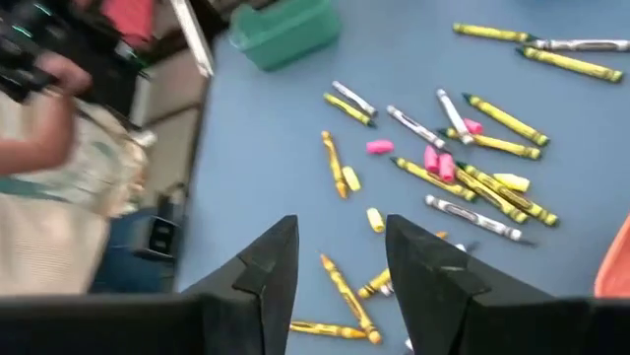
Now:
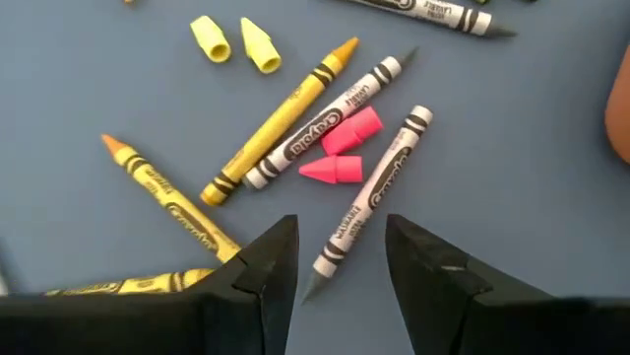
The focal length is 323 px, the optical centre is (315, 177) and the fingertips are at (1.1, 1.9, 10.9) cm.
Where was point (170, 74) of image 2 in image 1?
[355, 233]
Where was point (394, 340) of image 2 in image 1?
out of view
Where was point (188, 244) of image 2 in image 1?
[349, 315]
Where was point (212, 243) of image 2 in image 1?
[359, 316]
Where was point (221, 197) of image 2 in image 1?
[367, 295]
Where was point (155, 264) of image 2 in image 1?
[331, 320]
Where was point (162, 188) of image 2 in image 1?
[342, 285]
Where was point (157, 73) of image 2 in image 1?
[349, 231]
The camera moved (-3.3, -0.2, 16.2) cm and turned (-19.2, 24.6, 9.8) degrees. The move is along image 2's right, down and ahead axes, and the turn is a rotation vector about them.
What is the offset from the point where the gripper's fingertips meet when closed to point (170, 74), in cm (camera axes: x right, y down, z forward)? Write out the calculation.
In image 1: (355, 233)
Lens distortion: small
With the camera's turn undone = (355, 233) rotated by (19.2, -24.6, -9.8) degrees = (212, 127)
Disparity in y = 127 − 74 = 53 px
Pixels from centre = 127 − 177 = -50 px
Depth = (focal length × move down − pixels from centre × move ahead) / disparity = (323 × (-0.2) − (-50) × 16.2) / 53 = (-64.6 − (-810)) / 53 = 745.4 / 53 = 14.1 cm
Right of the camera = (x − centre x) × depth / focal length = (170 − 315) × 14.1 / 323 = -6.3 cm
Down from the camera = (y − centre y) × depth / focal length = (74 − 177) × 14.1 / 323 = -4.5 cm
Offset = (right, down, depth) − fingertips = (-6.3, -4.5, 14.1) − (1.1, 1.9, 10.9) = (-7.4, -6.4, 3.2) cm
Between the fingers? no
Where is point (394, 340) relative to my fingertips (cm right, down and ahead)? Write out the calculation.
In image 1: out of view, so can't triangulate
Depth by eye ≈ 12.5 cm
Right of the camera = (x − centre x) × depth / focal length = (394 − 315) × 12.5 / 323 = 3.1 cm
Down from the camera = (y − centre y) × depth / focal length = (340 − 177) × 12.5 / 323 = 6.3 cm
Offset = (right, down, depth) − fingertips = (3.1, 6.3, 12.5) − (1.1, 1.9, 10.9) = (2.0, 4.4, 1.6) cm
Between the fingers? no
